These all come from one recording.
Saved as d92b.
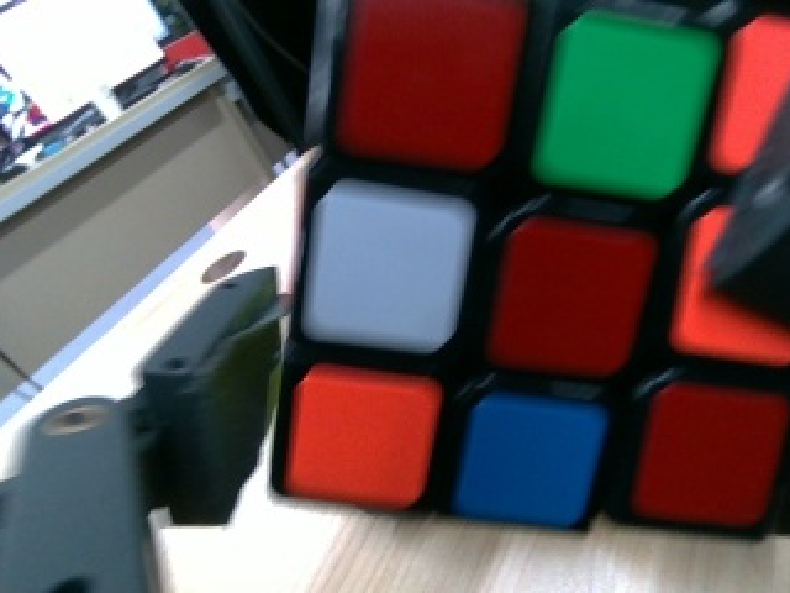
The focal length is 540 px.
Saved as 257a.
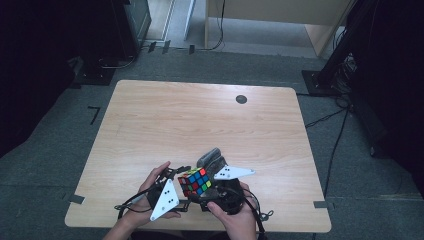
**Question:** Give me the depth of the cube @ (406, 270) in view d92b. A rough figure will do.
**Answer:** 81 mm

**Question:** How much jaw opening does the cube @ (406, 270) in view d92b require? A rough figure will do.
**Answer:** 24 mm

